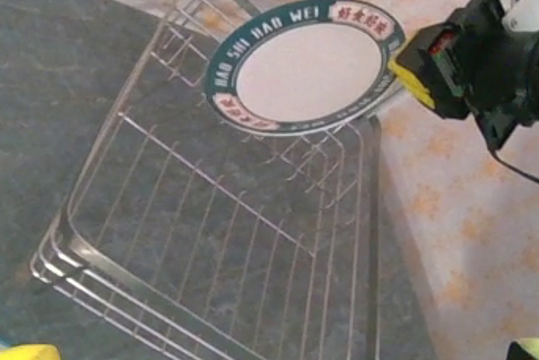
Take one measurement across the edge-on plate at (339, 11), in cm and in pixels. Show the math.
Physical size ≈ 11.8 cm
Edges: (295, 2), (315, 130)
Size in the image = √((315 − 295)² + (130 − 2)²) = 130 px
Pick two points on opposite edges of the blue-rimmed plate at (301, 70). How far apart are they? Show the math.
Physical size ≈ 11.9 cm
Edges: (298, 1), (311, 132)
Size in the image = √((311 − 298)² + (132 − 1)²) = 132 px
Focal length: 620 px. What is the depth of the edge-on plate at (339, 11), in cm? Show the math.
Depth = focal length × physical size ÷ size in the image = 620 × 11.8 ÷ 130 = 56.3 cm
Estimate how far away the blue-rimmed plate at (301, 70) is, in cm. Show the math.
Depth = focal length × physical size ÷ size in the image = 620 × 11.9 ÷ 132 = 55.9 cm
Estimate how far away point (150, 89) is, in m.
0.694
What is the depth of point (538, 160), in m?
0.842
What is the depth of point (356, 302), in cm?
76.3
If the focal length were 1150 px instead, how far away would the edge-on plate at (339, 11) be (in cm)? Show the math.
Depth = focal length × physical size ÷ size in the image = 1150 × 11.8 ÷ 130 = 104.4 cm
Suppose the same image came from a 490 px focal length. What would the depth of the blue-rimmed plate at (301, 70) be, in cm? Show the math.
Depth = focal length × physical size ÷ size in the image = 490 × 11.9 ÷ 132 = 44.2 cm
